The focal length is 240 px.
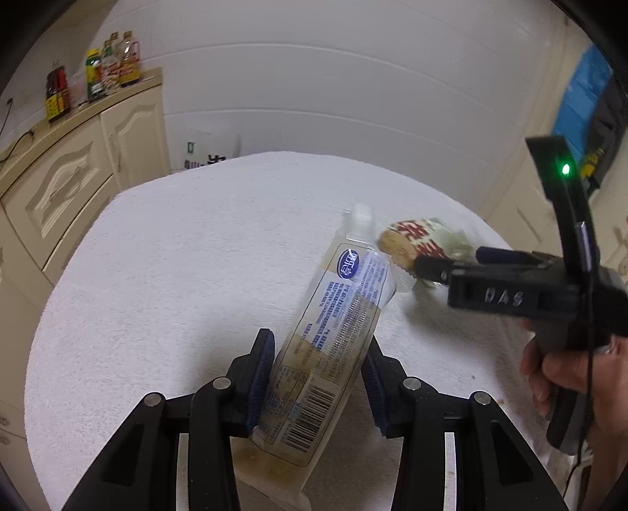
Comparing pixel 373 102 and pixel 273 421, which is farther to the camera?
pixel 373 102

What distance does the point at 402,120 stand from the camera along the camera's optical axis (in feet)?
2.355

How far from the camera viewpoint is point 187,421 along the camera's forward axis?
0.060m

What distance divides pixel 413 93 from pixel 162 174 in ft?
2.893

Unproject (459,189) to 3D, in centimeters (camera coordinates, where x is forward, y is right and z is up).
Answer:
(84.2, 61.7, 34.5)

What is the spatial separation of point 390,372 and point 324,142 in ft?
3.051

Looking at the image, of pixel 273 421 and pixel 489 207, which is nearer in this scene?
pixel 273 421

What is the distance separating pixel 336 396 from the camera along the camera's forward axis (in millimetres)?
86

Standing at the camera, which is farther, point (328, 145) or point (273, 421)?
point (328, 145)

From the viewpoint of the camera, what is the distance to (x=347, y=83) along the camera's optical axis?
2.184ft

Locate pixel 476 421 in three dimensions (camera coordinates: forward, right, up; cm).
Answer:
(4.9, 4.8, -4.3)

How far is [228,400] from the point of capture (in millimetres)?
68

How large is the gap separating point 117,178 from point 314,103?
69.9 centimetres

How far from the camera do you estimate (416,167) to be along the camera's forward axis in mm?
832

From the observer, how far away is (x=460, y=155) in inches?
29.33

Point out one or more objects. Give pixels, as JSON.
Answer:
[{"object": "white-clothed table", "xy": [177, 256]}, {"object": "clear wrapper", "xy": [334, 334]}]

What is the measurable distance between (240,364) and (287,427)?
31mm

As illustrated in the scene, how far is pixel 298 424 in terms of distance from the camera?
81 mm
